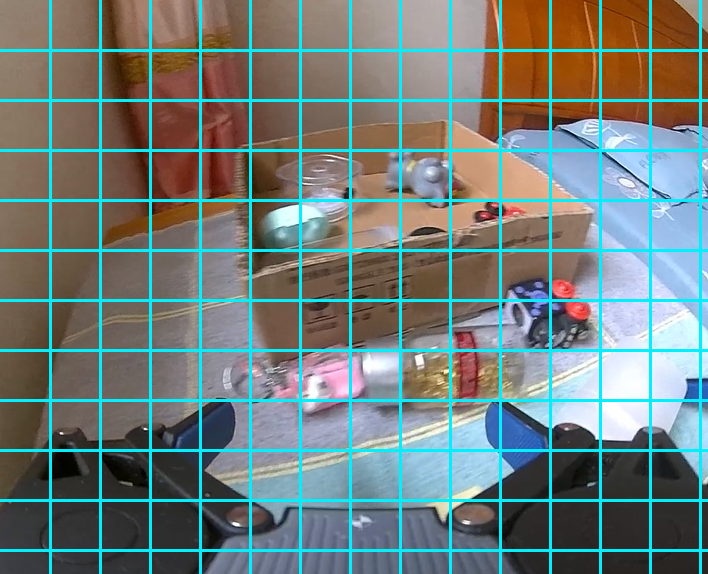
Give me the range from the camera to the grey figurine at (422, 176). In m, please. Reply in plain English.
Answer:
The grey figurine at (422, 176) has a depth from the camera of 0.355 metres.
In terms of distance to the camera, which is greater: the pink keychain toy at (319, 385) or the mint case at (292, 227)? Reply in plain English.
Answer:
Of the pink keychain toy at (319, 385) and the mint case at (292, 227), the camera is farther from the mint case.
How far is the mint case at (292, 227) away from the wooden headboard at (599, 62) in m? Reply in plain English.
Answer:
The distance separating the mint case at (292, 227) and the wooden headboard at (599, 62) is roughly 1.204 metres.
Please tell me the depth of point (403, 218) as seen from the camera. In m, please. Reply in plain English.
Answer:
Measured from the camera, point (403, 218) is 0.339 metres away.
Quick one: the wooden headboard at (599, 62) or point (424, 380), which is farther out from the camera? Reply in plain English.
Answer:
Looking at point (424, 380) and the wooden headboard at (599, 62), the one further back is the wooden headboard at (599, 62).
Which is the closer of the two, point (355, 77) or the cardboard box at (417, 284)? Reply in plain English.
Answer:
When point (355, 77) and the cardboard box at (417, 284) are compared by distance to the camera, the closer is the cardboard box at (417, 284).
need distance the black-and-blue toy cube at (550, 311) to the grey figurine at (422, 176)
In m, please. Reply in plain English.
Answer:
The Euclidean distance from the black-and-blue toy cube at (550, 311) to the grey figurine at (422, 176) measures 0.181 metres.
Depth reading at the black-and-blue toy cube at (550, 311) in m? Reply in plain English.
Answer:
Looking through the camera, the black-and-blue toy cube at (550, 311) is about 0.238 metres away.
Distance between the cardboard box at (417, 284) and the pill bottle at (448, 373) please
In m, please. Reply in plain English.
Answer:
Going straight from the cardboard box at (417, 284) to the pill bottle at (448, 373) covers 0.062 metres.
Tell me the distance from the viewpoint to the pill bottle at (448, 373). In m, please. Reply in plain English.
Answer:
From the look of it, the pill bottle at (448, 373) is 0.194 metres from the camera.
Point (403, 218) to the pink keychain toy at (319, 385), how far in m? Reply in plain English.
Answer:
The pink keychain toy at (319, 385) lies at a distance from point (403, 218) of about 0.185 metres.
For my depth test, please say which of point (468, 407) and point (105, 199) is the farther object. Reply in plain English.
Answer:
Of point (468, 407) and point (105, 199), the one sitting further away is point (105, 199).
